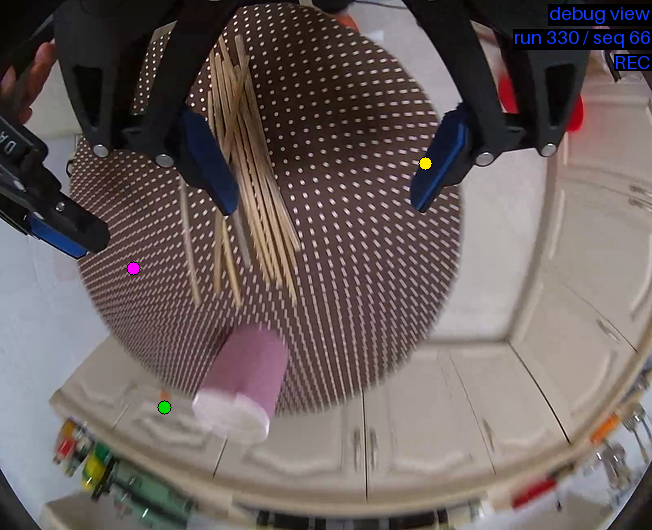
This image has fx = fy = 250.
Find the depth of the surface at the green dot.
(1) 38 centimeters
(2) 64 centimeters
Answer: 2
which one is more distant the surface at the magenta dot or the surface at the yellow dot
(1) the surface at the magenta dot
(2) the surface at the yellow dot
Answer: 1
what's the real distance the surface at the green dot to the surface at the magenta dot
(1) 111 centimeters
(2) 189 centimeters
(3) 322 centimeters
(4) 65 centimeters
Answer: 4
